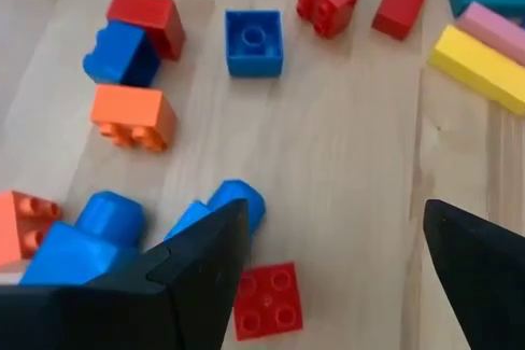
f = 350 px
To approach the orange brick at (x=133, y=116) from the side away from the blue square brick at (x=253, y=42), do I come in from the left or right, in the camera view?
left
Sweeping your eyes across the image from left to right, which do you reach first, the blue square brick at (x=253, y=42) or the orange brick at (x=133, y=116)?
the orange brick
